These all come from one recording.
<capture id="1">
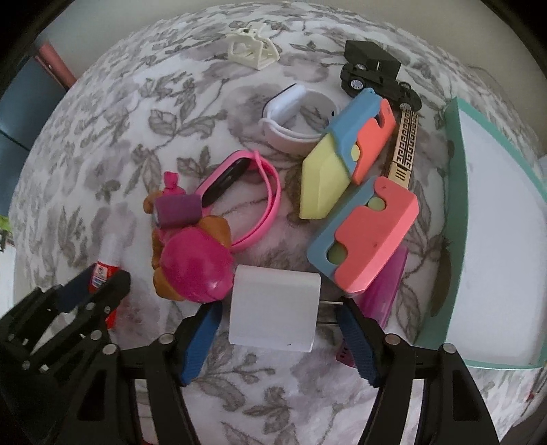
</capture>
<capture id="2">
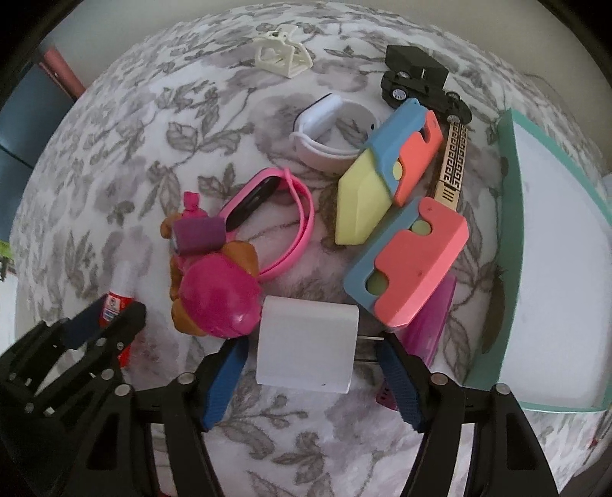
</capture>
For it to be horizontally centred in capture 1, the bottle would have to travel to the right.
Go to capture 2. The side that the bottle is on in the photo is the left.
